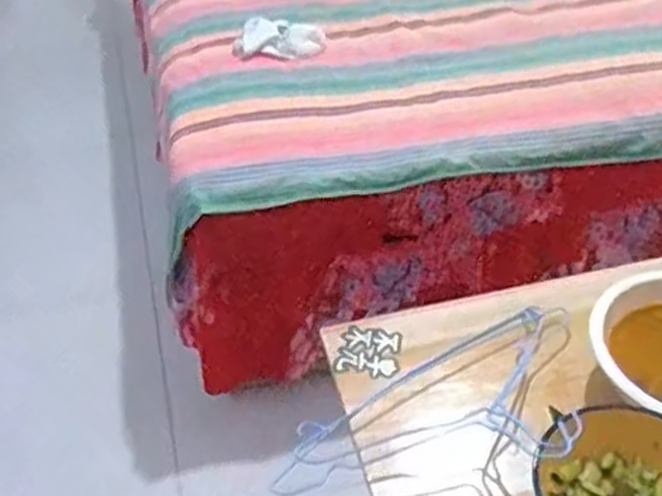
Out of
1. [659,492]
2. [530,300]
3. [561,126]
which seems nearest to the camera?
[659,492]

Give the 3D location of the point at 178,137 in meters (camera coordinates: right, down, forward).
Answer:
(-0.263, -0.190, 1.387)

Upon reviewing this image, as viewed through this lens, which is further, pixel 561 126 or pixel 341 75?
pixel 341 75

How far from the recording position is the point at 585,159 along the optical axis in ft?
4.526

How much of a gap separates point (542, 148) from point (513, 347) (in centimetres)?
51.3

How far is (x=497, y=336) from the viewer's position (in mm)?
959

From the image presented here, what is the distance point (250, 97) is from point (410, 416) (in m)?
0.766

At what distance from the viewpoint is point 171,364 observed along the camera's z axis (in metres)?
1.527

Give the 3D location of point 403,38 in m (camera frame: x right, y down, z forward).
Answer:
(0.138, -0.398, 1.537)

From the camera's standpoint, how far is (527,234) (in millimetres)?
1435

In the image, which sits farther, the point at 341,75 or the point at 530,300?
the point at 341,75

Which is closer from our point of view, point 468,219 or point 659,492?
point 659,492

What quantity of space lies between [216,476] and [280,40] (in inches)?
31.85

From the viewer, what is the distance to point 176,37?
67.07 inches

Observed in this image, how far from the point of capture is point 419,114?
1.395 meters

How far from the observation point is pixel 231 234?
1313mm

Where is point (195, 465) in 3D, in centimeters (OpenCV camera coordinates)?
(-24.6, 39.4, 144.7)

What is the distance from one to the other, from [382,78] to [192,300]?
0.537 meters

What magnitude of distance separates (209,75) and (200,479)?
0.743 metres

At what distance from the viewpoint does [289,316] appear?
1404 mm

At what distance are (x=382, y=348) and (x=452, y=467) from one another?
17.3 cm

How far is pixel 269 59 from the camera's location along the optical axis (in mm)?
1500

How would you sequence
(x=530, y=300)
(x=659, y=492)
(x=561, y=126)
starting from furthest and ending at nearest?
(x=561, y=126)
(x=530, y=300)
(x=659, y=492)
